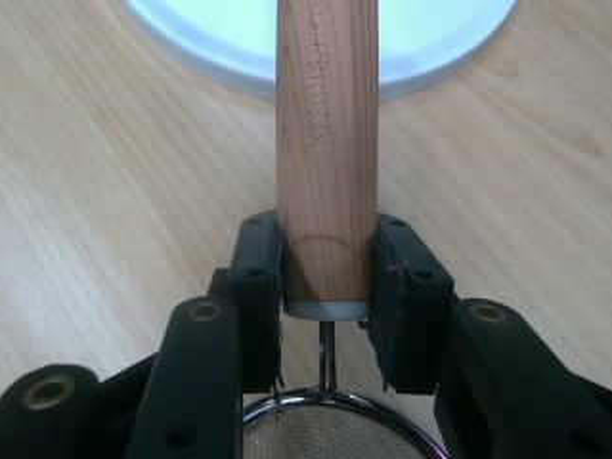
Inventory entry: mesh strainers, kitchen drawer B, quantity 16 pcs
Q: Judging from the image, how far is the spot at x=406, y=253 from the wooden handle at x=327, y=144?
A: Close to 3cm.
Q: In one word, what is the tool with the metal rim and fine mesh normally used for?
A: Straining
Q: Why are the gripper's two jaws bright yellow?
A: The gripper's jaws aren't yellow; they are black.
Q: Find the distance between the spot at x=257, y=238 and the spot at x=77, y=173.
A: I'd say 11cm.
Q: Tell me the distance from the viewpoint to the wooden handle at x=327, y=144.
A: 9cm.
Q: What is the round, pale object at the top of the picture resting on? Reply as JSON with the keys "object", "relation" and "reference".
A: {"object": "round pale object", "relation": "on", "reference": "wood-grain surface"}
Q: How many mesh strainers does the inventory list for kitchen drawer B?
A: The inventory lists 16 pcs of mesh strainers for kitchen drawer B.
